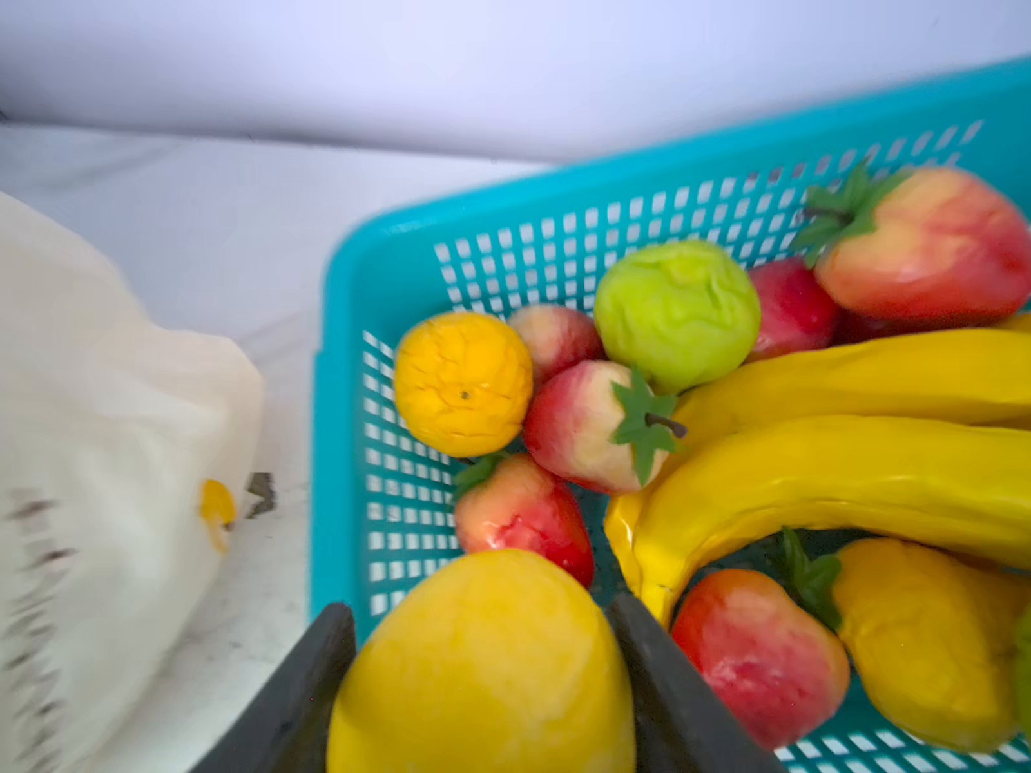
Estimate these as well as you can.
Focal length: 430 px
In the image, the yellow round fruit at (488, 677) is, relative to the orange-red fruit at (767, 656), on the left.
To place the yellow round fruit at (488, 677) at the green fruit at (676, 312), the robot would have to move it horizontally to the right in the image.
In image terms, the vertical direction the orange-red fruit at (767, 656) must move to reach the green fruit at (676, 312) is up.
